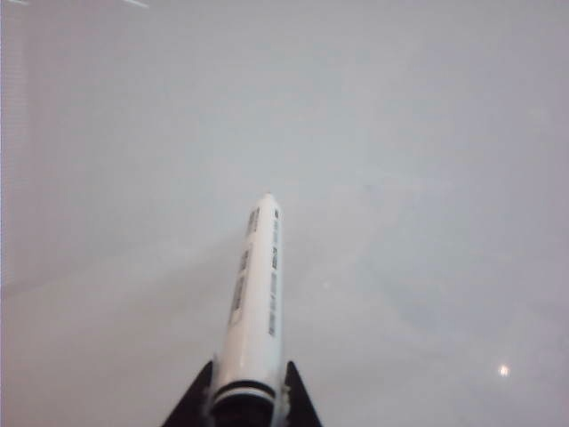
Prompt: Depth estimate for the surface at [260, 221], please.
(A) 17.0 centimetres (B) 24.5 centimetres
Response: (A)

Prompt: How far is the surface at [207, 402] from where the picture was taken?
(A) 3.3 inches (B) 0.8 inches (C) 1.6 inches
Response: (A)

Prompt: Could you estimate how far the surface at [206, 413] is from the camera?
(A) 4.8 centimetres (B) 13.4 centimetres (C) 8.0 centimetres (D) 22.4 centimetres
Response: (C)

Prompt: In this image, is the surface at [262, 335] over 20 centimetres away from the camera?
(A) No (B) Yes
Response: (A)

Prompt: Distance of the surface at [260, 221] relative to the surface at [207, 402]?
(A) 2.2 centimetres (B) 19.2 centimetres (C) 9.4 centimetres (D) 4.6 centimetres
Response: (C)

